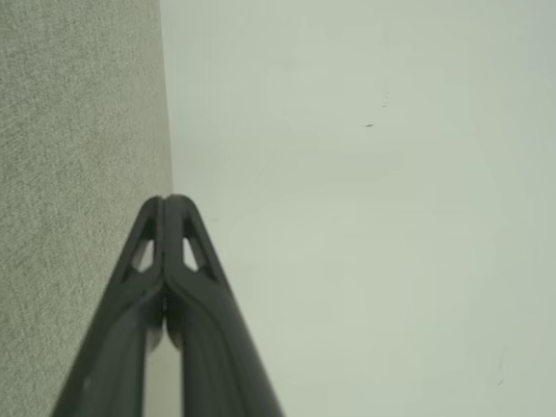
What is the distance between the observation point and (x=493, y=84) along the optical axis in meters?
0.590

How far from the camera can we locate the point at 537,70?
0.579m

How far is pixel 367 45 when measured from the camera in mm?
598

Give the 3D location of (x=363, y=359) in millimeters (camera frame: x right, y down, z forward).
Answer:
(132, 244, 806)

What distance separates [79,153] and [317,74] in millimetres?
450

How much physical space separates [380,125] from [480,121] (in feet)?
0.362

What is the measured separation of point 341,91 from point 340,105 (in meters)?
0.017

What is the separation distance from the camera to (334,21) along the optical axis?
0.583 metres

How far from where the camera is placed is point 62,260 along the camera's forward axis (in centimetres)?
19.4

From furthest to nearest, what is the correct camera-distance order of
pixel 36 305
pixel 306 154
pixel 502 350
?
pixel 502 350 → pixel 306 154 → pixel 36 305

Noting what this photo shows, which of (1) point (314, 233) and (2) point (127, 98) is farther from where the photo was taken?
(1) point (314, 233)

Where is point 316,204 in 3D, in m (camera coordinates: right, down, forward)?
(0.050, -0.004, 0.695)

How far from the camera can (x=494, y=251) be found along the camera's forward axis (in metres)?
0.686

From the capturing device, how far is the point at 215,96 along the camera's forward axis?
608 millimetres

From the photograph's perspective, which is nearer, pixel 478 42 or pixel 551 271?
pixel 478 42

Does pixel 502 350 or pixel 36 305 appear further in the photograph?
pixel 502 350

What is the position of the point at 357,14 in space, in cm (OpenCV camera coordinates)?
(9.1, -22.7, 58.1)

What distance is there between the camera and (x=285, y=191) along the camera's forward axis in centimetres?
68.1

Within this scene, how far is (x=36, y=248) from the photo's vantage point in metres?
0.171

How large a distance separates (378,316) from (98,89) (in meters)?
0.633

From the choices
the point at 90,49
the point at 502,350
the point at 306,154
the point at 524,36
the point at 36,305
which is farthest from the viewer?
the point at 502,350

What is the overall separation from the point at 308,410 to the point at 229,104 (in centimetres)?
57.2

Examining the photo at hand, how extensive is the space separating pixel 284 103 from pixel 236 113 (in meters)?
0.063
